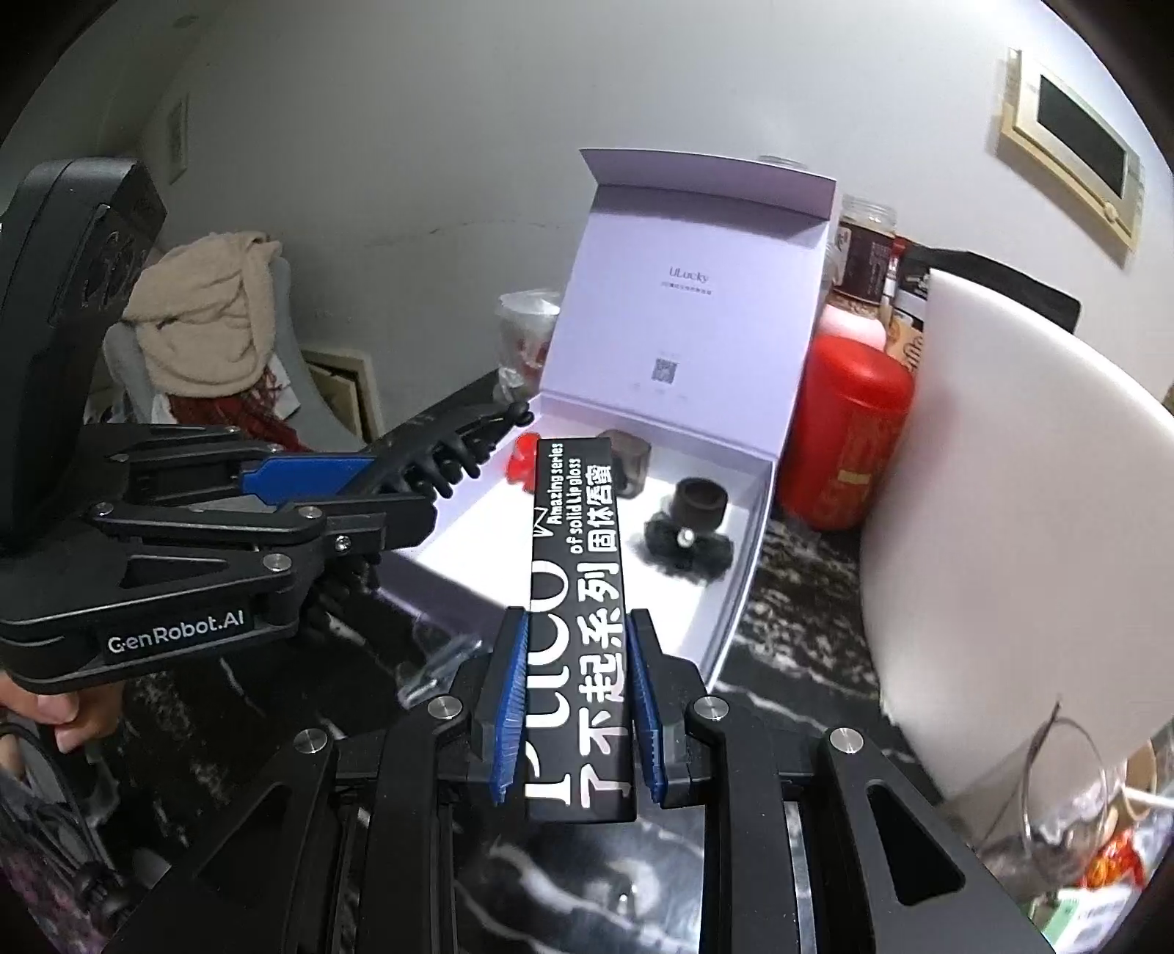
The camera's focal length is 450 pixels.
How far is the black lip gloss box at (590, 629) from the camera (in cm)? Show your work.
Real span ≈ 2.4 cm
Edges: (529, 633), (624, 628)
Apparent span = √((624 - 529)² + (633 - 628)²) = 95 px
Distance from the camera = focal length · real span / apparent span = 450 · 2.4 / 95 = 11.4 cm
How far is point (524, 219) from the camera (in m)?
0.57
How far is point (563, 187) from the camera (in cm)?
51.4
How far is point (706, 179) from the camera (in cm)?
31.3
